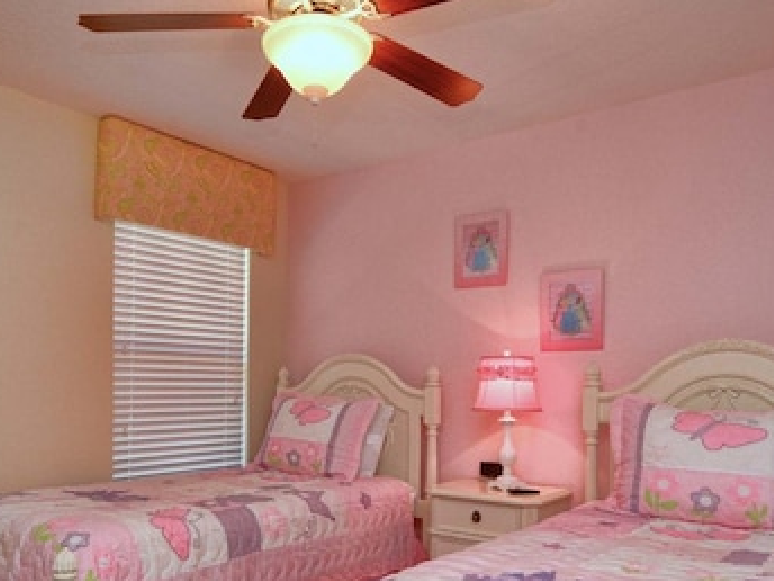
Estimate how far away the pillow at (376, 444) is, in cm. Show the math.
Endpoints: (386, 403), (363, 478)
Real span ≈ 36.8 cm
Span in pixels = sqrt((386 - 363)^2 + (478 - 403)^2) = 78 px
Focal length ≈ 700 px
Distance = focal length * real span / span in pixels = 700 * 36.8 / 78 = 330.3 cm
